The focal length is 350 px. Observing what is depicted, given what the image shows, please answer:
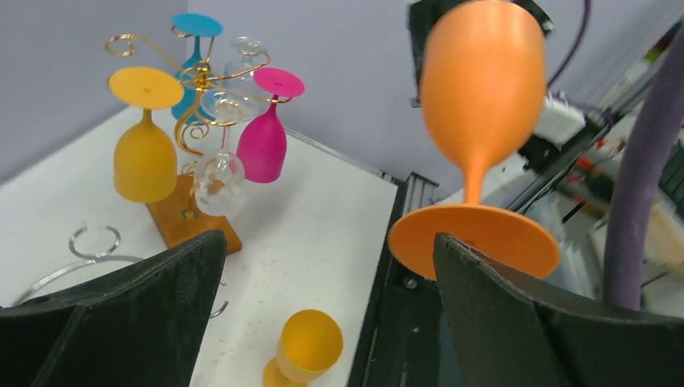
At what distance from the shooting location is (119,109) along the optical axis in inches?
32.56

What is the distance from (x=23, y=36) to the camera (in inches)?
21.56

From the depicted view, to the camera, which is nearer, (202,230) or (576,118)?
(576,118)

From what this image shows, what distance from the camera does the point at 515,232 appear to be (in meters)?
0.157

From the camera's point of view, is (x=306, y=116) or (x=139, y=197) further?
(x=306, y=116)

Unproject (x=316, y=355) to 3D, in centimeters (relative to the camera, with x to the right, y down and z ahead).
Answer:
(-3.2, 21.3, 47.0)

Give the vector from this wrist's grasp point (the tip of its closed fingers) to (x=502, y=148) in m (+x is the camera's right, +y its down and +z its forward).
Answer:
(0.098, -0.045, 0.049)

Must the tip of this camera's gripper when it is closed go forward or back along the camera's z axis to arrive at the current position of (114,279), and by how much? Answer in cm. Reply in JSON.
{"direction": "back", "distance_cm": 6.0}

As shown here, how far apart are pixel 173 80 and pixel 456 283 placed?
427 millimetres

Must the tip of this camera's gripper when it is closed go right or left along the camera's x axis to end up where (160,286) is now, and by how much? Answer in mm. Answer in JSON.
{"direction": "left", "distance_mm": 44}

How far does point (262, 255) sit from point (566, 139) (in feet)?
1.926

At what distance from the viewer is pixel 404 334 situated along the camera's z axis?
2.257ft

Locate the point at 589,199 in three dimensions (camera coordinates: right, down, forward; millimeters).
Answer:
(1000, 6, 1386)

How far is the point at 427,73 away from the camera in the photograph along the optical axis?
22.6cm

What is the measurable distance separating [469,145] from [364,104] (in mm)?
778

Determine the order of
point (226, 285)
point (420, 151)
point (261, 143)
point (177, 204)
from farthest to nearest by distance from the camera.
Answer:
point (420, 151)
point (177, 204)
point (226, 285)
point (261, 143)

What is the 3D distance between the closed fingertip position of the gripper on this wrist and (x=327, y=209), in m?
0.696

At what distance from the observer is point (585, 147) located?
0.579 meters

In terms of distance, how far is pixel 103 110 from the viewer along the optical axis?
0.784m

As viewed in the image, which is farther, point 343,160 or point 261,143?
point 343,160

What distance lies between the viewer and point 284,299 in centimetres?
65.7

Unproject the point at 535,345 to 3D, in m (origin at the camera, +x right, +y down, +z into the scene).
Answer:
(0.039, 0.030, 0.070)

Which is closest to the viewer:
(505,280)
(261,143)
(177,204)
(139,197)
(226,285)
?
(505,280)

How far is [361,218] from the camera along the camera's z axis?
0.864m

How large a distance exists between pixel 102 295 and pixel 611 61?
958 millimetres

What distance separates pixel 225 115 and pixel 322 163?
0.540m

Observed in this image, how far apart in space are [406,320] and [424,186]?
1.462 feet
